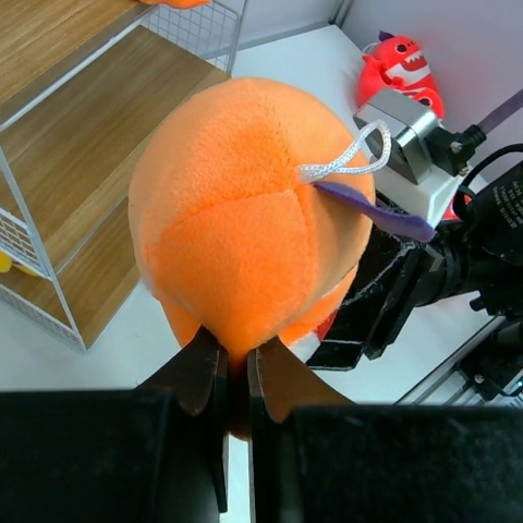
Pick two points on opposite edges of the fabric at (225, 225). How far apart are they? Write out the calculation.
Real size ~ 5.4 cm
Opposite edges: (136, 259), (319, 190)
Size in pixels = sqrt((319 - 136)**2 + (259 - 190)**2) = 196 px
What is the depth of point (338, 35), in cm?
97.2
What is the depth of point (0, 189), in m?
0.361
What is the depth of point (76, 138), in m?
0.397
